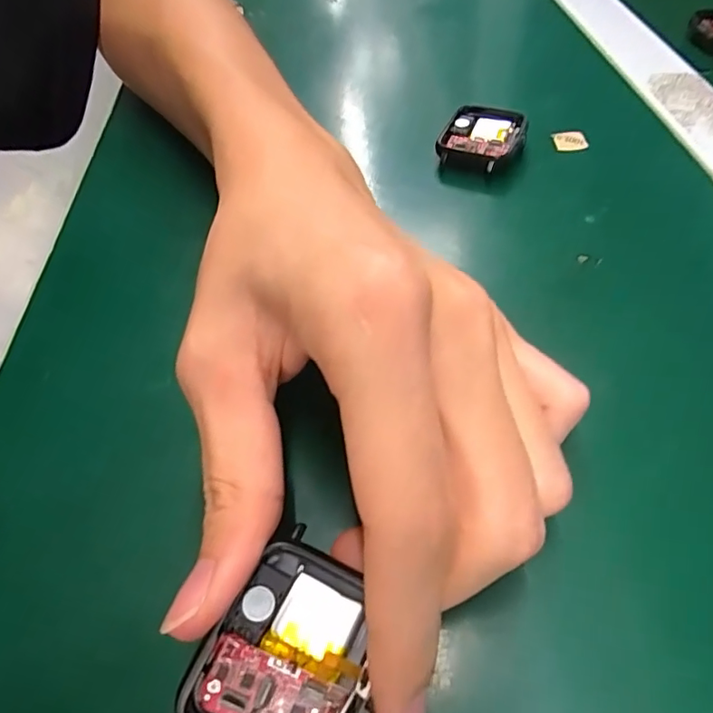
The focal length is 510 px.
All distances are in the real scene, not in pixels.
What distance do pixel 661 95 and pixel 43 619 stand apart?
1.164 feet

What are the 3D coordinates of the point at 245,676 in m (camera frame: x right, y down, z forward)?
(-0.024, 0.070, 0.113)

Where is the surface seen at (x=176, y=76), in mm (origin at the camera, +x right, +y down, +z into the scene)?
(-74, -115, 212)

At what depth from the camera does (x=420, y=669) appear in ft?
0.343

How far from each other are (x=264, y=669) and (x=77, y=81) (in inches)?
11.93

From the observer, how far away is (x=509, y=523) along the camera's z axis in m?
0.103

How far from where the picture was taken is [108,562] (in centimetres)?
15.7

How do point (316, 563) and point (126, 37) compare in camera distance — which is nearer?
point (316, 563)

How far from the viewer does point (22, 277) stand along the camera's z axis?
151.3 centimetres

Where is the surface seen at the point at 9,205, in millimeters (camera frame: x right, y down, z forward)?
(-964, -422, 1464)

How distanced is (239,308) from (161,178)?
178 millimetres

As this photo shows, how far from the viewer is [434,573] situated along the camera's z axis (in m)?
0.100

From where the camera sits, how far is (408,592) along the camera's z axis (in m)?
0.101

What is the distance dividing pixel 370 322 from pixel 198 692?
88 mm

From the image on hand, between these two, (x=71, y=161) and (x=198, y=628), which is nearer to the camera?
(x=198, y=628)

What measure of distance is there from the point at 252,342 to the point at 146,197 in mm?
169

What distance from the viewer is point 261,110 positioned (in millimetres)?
181

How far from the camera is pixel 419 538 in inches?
3.82

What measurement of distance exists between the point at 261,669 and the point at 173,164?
0.255m

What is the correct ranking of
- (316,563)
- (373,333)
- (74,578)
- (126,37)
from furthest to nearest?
(126,37) → (74,578) → (316,563) → (373,333)

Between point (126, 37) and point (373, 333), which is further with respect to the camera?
point (126, 37)

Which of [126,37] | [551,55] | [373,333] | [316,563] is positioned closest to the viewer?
[373,333]

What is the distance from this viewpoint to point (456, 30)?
2.239 ft
